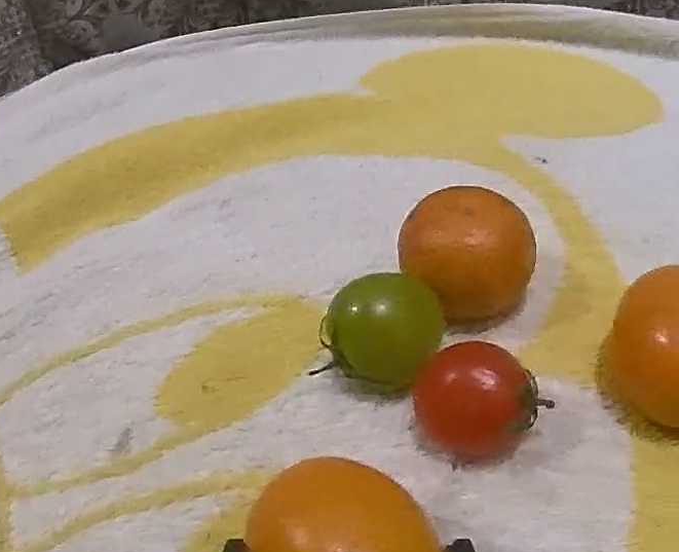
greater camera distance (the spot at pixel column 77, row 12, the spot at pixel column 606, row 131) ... The spot at pixel column 77, row 12.
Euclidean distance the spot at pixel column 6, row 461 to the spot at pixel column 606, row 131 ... 258 mm.
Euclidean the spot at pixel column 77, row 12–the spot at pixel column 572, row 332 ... 500 mm.
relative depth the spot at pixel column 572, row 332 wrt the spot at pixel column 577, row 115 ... -98 mm.
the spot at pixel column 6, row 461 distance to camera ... 160 mm.
